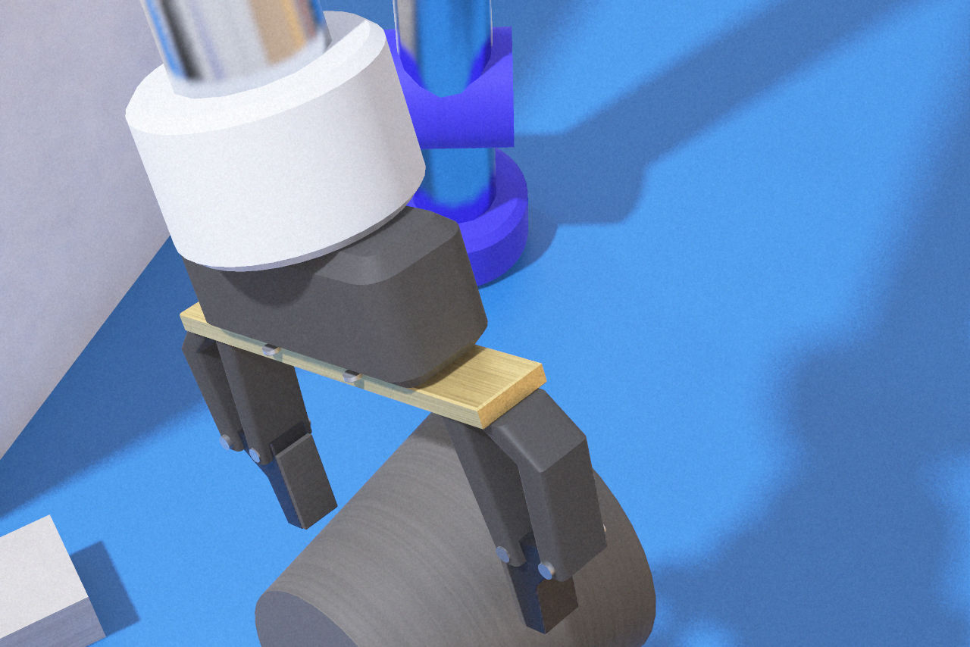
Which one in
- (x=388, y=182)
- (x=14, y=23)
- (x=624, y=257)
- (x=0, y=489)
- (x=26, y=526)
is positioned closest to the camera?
(x=388, y=182)

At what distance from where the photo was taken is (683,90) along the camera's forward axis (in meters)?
0.953

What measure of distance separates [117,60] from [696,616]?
1.106ft

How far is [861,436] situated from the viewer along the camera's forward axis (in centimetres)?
83.8

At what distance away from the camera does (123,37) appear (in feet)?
2.628

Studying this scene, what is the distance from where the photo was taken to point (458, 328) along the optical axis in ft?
1.489

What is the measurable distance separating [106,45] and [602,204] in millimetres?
254

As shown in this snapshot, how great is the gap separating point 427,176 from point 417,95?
0.185 ft

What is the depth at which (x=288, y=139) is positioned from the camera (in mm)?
429

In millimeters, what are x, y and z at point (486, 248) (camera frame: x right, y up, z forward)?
(1, 34, 863)

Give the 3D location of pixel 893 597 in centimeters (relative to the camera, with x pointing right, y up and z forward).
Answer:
(17.0, -11.4, 79.4)

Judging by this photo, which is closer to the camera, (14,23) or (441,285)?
(441,285)

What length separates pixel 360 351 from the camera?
1.486 ft

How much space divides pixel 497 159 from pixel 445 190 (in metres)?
0.050

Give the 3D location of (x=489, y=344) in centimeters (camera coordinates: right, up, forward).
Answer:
(0.2, -1.0, 87.0)

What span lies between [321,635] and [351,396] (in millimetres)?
365

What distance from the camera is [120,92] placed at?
0.816 metres

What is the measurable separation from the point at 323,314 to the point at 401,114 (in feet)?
0.168

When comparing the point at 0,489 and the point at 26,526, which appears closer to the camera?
the point at 26,526

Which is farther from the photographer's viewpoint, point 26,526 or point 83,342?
point 83,342

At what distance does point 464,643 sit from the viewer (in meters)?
0.491

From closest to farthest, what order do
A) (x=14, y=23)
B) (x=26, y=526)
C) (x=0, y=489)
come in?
(x=14, y=23) < (x=26, y=526) < (x=0, y=489)

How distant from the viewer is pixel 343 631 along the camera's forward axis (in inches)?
19.05
